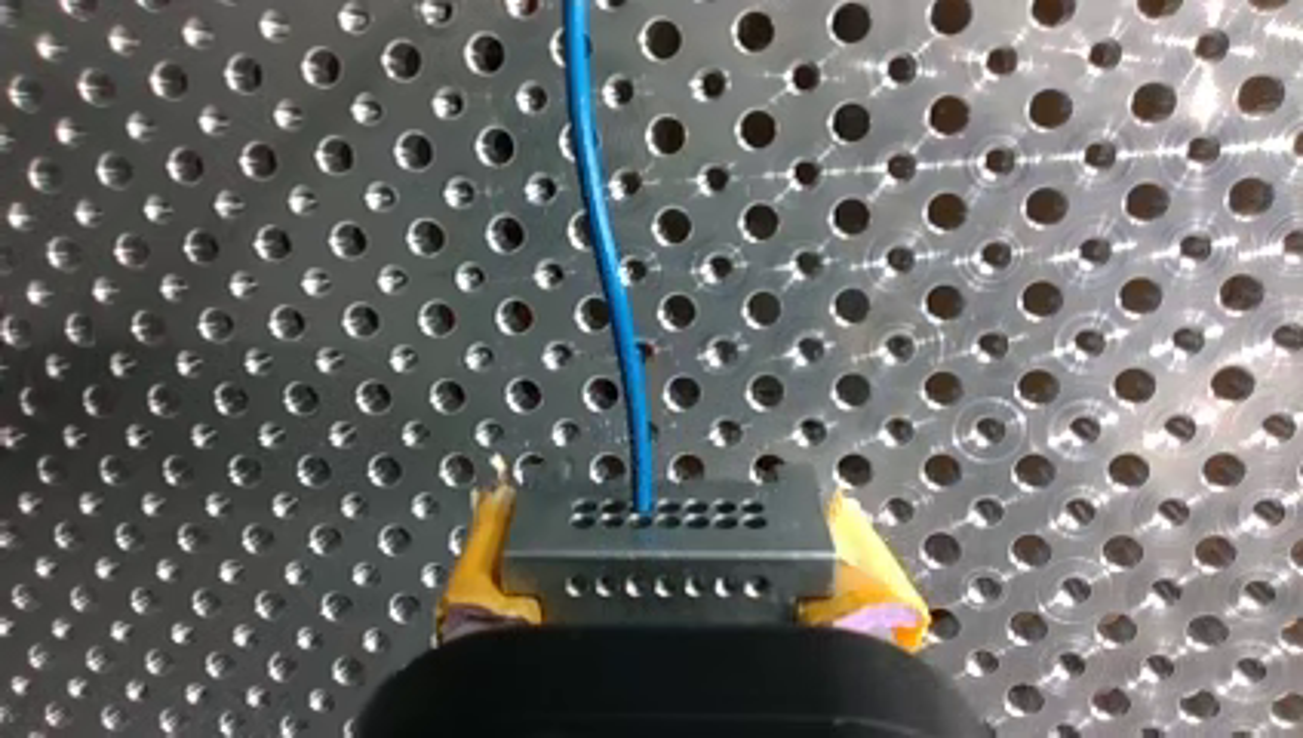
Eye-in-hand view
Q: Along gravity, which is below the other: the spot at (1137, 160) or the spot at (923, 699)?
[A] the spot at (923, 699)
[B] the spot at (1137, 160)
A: [B] the spot at (1137, 160)
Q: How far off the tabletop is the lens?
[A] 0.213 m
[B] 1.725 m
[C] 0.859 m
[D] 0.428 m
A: [A] 0.213 m
